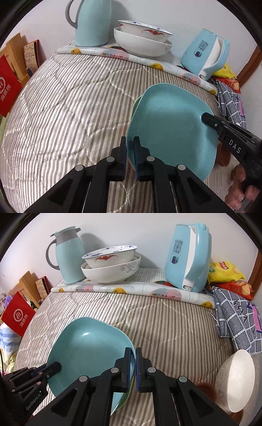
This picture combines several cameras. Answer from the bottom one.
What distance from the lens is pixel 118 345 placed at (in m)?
0.142

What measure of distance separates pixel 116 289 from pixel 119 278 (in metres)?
0.033

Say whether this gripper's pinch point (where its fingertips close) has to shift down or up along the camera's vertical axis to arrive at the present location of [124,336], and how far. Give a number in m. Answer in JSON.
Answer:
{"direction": "up", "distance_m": 0.021}

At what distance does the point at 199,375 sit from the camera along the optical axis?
0.144 m

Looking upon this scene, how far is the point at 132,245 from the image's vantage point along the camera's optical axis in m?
0.306

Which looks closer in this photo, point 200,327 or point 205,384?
point 205,384

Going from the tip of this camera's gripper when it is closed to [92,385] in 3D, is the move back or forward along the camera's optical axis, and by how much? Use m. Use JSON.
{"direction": "back", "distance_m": 0.067}

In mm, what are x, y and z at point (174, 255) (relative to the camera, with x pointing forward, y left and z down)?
(211, -112, -190)

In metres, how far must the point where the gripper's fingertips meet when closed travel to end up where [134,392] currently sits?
0.079

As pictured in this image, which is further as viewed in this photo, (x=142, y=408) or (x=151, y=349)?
(x=151, y=349)

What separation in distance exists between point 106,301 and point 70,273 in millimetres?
220

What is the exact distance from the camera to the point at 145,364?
89 millimetres

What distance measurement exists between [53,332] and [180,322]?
0.335 m

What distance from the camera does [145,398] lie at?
13.6cm

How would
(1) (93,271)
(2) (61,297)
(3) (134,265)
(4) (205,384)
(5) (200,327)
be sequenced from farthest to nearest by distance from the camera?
(2) (61,297), (3) (134,265), (1) (93,271), (5) (200,327), (4) (205,384)

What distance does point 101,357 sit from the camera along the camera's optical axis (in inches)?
5.59

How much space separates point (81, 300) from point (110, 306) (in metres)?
0.107

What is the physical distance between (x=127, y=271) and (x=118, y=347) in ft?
0.658

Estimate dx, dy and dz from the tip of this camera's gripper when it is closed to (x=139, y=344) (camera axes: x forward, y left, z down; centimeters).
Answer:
(6.3, -1.1, 0.1)

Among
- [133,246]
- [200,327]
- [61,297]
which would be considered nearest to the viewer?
[200,327]

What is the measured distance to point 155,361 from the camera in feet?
0.562

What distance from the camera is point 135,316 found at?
0.755ft

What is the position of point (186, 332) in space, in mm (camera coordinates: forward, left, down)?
(200, -117, 16)

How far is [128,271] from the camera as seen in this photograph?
9.68 inches

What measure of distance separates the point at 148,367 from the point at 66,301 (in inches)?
13.07

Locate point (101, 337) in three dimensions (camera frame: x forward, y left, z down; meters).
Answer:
(0.153, 0.050, 0.020)
